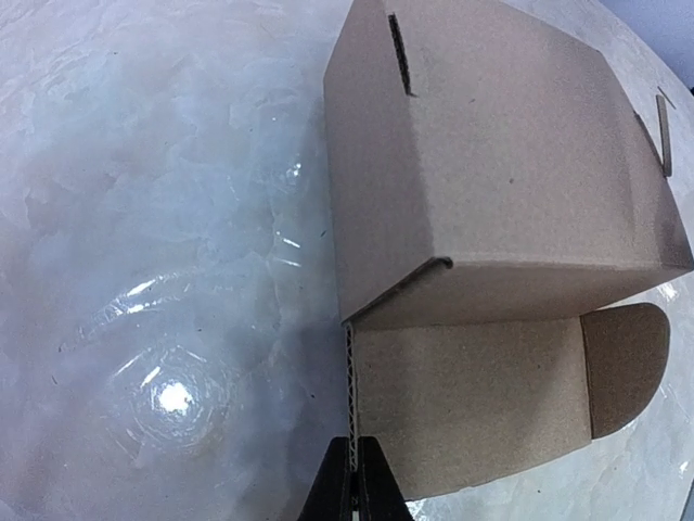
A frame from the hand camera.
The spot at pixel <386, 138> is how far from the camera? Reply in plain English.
The distance from the camera to the spot at pixel <386, 138> is 8.4 cm.

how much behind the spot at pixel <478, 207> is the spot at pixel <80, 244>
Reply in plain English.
How much farther the spot at pixel <80, 244> is than the spot at pixel <478, 207> from the camera: 4.1 cm.

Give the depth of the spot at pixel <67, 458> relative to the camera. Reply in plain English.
From where the picture was taken, the spot at pixel <67, 458> is about 8.7 cm away.

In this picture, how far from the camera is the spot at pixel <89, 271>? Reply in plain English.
The camera is separated from the spot at pixel <89, 271> by 10.8 cm.

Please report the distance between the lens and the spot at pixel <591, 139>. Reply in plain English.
From the look of it, the spot at pixel <591, 139> is 9.1 cm from the camera.

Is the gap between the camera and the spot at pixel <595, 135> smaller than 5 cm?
no

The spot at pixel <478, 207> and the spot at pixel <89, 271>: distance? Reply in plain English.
The estimated distance from the spot at pixel <89, 271> to the spot at pixel <478, 207> is 11.8 cm.

